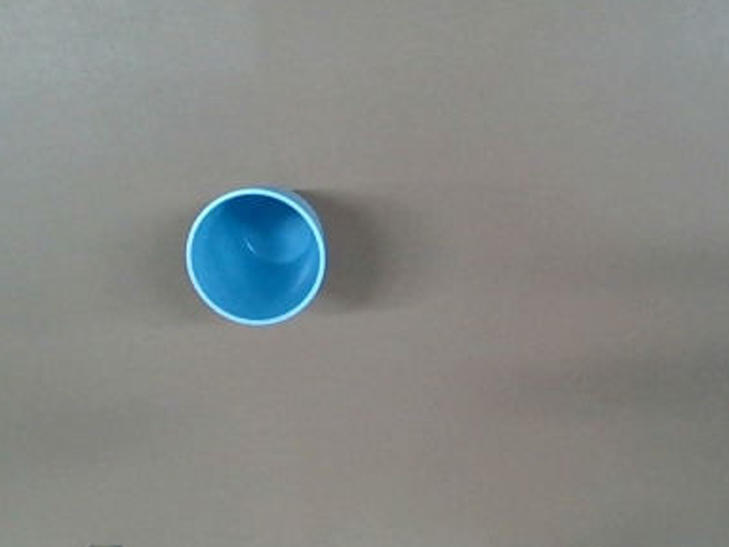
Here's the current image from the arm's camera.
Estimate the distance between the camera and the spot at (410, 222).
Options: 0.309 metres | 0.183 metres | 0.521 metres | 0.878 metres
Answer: 0.521 metres
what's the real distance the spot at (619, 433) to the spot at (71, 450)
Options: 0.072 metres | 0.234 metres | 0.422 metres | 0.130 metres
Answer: 0.422 metres
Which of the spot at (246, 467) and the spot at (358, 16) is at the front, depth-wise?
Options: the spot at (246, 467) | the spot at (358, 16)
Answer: the spot at (358, 16)
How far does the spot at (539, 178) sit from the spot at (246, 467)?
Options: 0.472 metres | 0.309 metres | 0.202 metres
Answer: 0.309 metres
